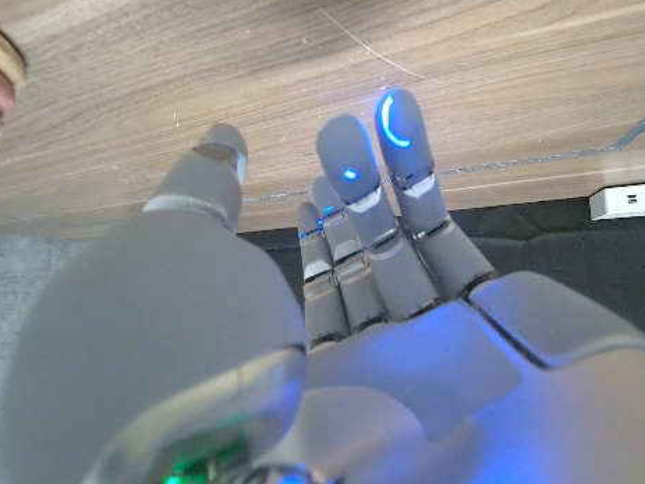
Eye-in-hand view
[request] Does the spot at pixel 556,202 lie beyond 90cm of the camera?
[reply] No
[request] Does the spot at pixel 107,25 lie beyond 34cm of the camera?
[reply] No
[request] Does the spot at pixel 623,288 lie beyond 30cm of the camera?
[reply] Yes
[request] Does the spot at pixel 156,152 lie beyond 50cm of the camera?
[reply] No
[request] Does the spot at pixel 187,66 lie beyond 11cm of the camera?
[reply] Yes
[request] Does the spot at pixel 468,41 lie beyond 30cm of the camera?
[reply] No
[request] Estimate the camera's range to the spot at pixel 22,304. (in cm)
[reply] 89.2cm
